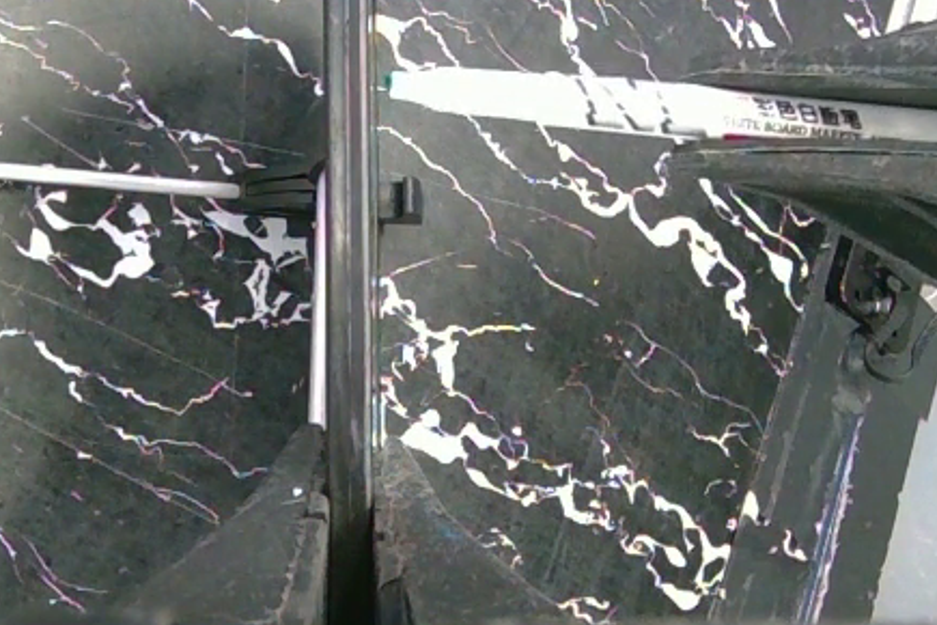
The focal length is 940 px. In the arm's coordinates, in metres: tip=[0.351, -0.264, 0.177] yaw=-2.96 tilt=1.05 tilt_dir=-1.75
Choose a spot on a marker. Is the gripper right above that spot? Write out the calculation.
Marker: pixel (561, 102)
Spot straight below the gripper: (74, 427)
Error right in the image ≈ 0.042 m
Error up in the image ≈ 0.062 m
Image right, in the arm's axes = (cos(yaw), sin(yaw)) = (cos(-2.96), sin(-2.96)) = (-0.984, -0.181)
Image up, in the arm's axes = (-sin(yaw), cos(yaw)) = (0.181, -0.984)
Move = error right × image right + error up × image up = 0.042 × (-0.984, -0.181) + 0.062 × (0.181, -0.984) = (-0.030, -0.069) m
Target = tip + move = (0.351, -0.264) + (-0.030, -0.069) = (0.321, -0.333) m
Distance to move = √((-0.030)² + (-0.069)²) = 0.075 m
Lined up (within 0.02 m)? 0.075 ≥ 0.02, so no
